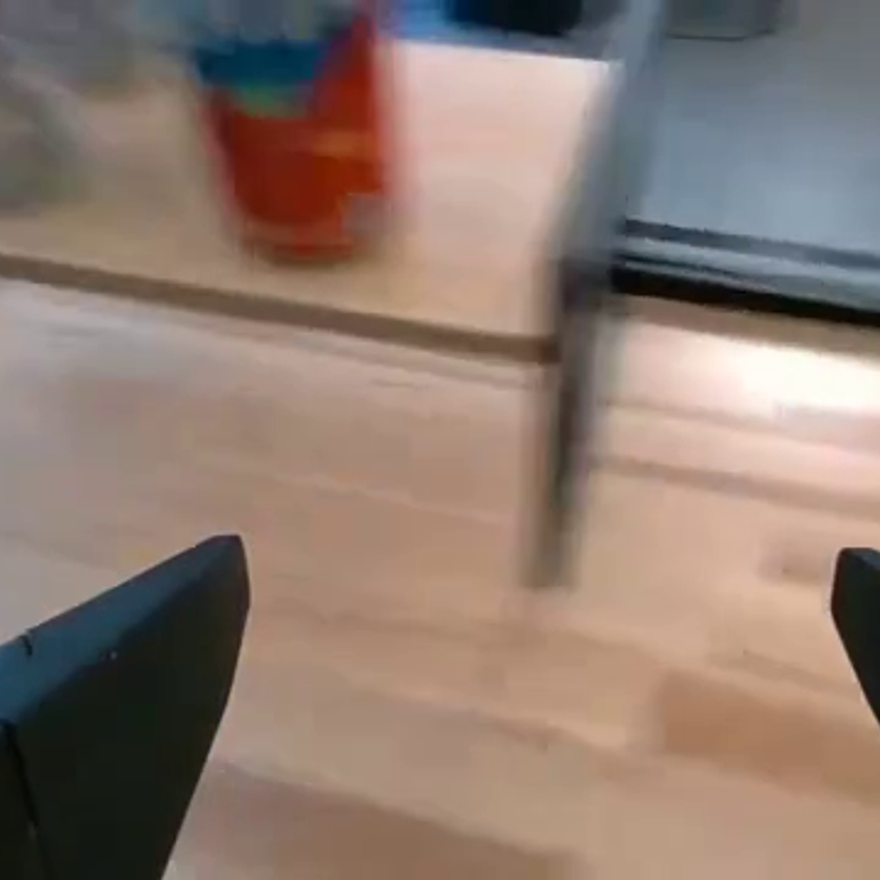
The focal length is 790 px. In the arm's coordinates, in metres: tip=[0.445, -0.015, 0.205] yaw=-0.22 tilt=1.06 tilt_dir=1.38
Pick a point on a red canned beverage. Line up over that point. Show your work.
Red canned beverage: pixel (287, 52)
Going straight down, the gripper lands: below the image
Offset right in the image: about -0.064 m
Offset up in the image: about 0.161 m
Image right, in the arm's axes = (cos(yaw), sin(yaw)) = (cos(-0.22), sin(-0.22)) = (0.976, -0.218)
Image up, in the arm's axes = (-sin(yaw), cos(yaw)) = (0.218, 0.976)
Move = offset right * image right + offset up * image up = -0.064 * (0.976, -0.218) + 0.161 * (0.218, 0.976) = (-0.027, 0.171) m
Goal = tip + move = (0.445, -0.015) + (-0.027, 0.171) = (0.418, 0.156) m
Distance to move = sqrt((-0.027)^2 + 0.171^2) = 0.173 m
Lined up already (within 0.02 m)? 0.173 >= 0.02, so no
